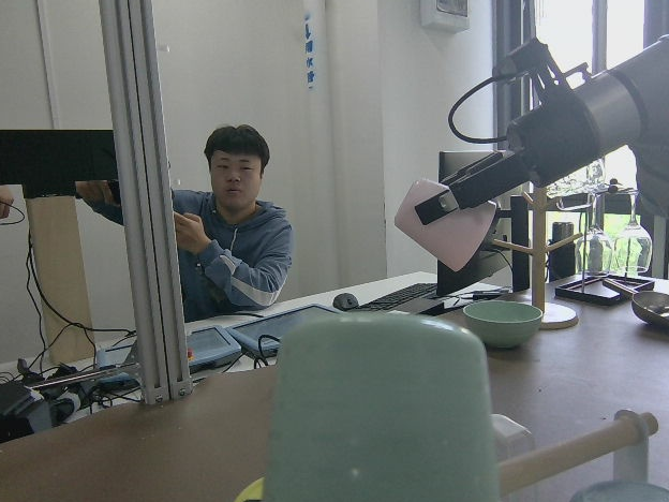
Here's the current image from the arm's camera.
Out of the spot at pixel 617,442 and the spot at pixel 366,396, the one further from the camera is the spot at pixel 617,442.
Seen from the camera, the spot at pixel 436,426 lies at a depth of 14.8 cm.
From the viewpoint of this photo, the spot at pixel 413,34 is 246.3 cm away.
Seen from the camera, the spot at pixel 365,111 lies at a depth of 247.9 cm.
